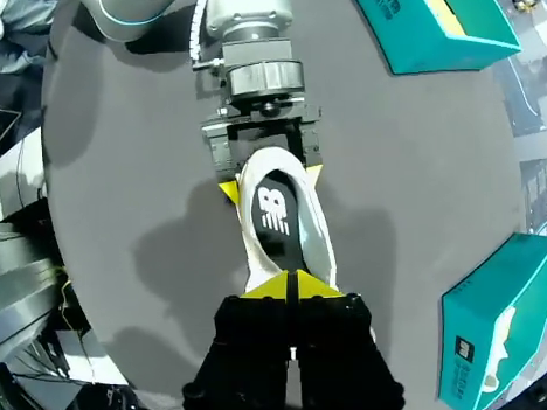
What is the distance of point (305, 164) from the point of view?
10.95 inches

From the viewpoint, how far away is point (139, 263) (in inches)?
12.22

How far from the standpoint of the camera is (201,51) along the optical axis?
30.5 cm

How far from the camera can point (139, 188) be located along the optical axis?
12.06 inches

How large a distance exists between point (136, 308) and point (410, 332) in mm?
464

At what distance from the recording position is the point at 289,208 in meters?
0.289

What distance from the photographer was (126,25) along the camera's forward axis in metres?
0.195

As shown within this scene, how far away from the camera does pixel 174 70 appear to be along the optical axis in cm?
30.2

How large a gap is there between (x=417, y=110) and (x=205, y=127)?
1.111 ft

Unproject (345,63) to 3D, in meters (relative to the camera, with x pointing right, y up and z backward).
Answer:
(0.109, 0.218, -0.328)

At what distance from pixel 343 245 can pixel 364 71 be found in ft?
0.892

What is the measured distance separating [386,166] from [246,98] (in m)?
0.249

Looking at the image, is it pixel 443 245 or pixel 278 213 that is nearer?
pixel 278 213

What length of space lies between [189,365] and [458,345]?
484 mm

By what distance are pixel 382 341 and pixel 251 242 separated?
312 mm

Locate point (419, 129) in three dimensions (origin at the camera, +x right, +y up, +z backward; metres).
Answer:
(0.240, 0.123, -0.345)

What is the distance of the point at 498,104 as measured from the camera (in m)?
0.367

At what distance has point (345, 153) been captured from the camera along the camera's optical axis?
334 mm

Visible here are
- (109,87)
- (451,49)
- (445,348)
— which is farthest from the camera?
(445,348)

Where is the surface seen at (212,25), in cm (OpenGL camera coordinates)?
(-6.6, 17.8, -19.6)

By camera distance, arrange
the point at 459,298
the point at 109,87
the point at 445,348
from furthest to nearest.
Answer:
the point at 445,348, the point at 459,298, the point at 109,87

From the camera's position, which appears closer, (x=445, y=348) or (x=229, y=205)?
(x=229, y=205)

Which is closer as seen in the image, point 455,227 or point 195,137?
point 195,137
